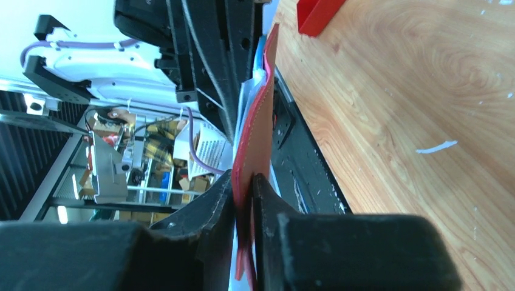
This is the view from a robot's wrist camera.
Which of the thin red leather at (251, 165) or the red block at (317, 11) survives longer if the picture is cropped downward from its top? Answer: The thin red leather
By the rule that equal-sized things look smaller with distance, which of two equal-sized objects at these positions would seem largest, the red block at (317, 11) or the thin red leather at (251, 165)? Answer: The thin red leather
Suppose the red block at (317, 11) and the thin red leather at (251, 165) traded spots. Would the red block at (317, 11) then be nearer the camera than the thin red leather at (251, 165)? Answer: Yes
